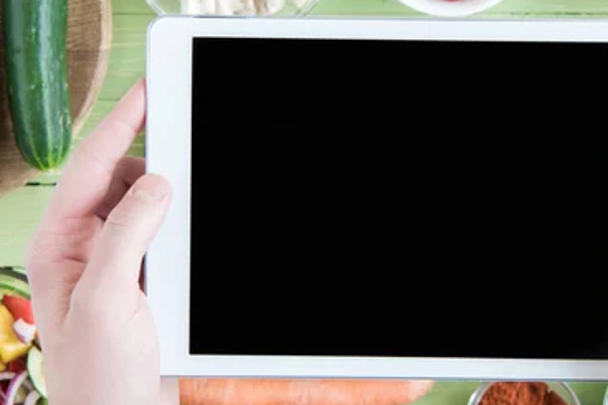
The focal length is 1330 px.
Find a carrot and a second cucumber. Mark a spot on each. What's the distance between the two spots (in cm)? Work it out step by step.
Carrot: pixel (296, 395), depth ≈ 83.8 cm
Second cucumber: pixel (37, 14), depth ≈ 78.8 cm
Difference across the image ≈ 27.8 cm
Depth difference = 83.8 - 78.8 = 5.0 cm
Distance = √(difference across the image² + depth difference²) = √(27.8² + 5.0²) = 28.2 cm
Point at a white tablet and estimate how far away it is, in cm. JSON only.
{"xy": [399, 195], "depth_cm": 67.3}
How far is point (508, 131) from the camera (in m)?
0.668
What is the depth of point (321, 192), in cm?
67.2
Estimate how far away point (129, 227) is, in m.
0.650
